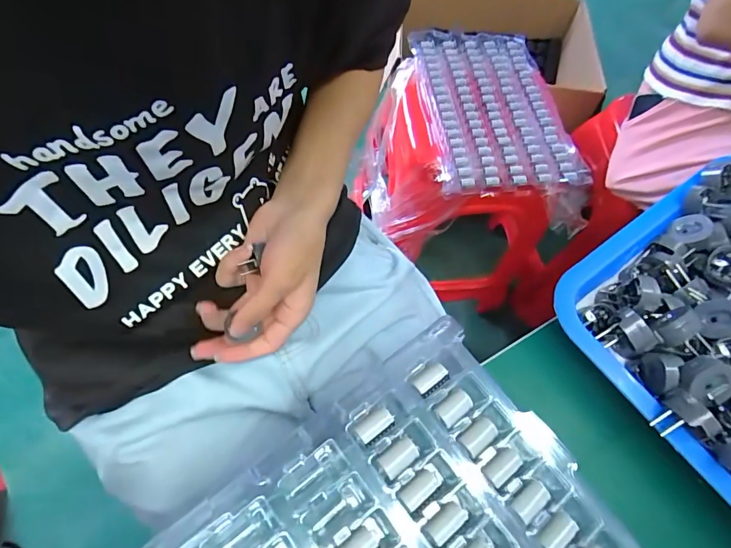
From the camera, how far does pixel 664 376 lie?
272mm

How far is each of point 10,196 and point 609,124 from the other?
3.152ft

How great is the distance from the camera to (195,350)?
0.343 m

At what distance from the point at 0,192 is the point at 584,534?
356 mm

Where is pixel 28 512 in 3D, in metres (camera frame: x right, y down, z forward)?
(-0.662, 0.469, 0.853)

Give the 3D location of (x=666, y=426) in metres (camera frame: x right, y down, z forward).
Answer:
(0.185, 0.093, 0.266)

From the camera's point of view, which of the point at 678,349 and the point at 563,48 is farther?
the point at 563,48

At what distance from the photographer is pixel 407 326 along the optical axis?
1.445 ft

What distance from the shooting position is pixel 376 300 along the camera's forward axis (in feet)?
1.429

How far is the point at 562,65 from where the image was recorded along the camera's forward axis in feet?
4.059

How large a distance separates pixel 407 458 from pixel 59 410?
1.095 ft

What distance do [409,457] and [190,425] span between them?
0.225m

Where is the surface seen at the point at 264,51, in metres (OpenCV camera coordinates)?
(-0.062, -0.136, 0.266)

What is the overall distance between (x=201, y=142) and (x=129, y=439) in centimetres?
24.0

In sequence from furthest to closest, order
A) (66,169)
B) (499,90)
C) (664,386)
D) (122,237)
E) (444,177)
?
(499,90) > (444,177) > (122,237) > (664,386) > (66,169)

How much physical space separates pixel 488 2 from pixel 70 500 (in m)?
1.753

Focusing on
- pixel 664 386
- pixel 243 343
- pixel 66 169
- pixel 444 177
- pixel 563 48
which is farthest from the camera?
pixel 563 48

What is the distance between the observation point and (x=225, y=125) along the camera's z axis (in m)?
0.279

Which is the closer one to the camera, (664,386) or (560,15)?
(664,386)

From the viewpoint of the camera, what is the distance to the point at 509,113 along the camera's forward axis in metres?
0.780

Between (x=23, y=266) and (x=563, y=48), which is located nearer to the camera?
(x=23, y=266)

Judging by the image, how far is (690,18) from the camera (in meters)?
0.717

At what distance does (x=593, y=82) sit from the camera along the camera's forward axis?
3.687 ft
